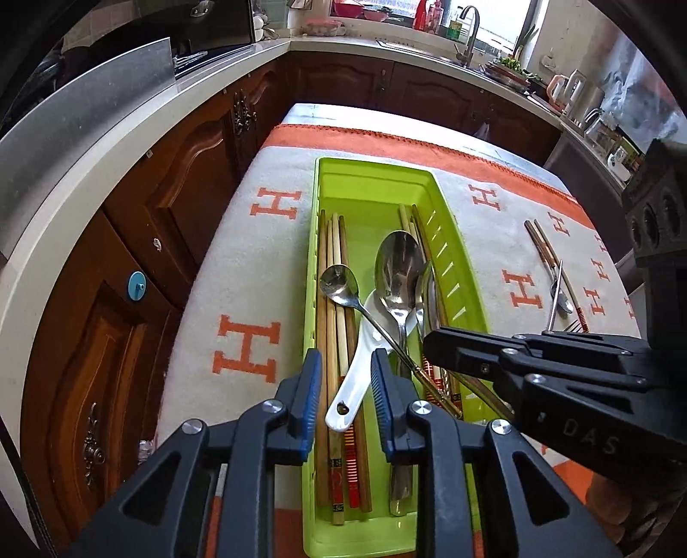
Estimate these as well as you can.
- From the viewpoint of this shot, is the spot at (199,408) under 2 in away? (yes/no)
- no
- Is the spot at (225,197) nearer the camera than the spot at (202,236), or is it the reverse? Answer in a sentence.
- Between the spot at (225,197) and the spot at (202,236), the one closer to the camera is the spot at (202,236).
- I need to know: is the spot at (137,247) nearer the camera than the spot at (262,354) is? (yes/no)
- no
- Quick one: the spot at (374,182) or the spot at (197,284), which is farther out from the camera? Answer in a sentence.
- Comparing the spot at (197,284) with the spot at (374,182), the object at greater depth is the spot at (374,182).
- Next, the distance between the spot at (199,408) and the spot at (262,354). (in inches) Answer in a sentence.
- The spot at (199,408) and the spot at (262,354) are 2.4 in apart.
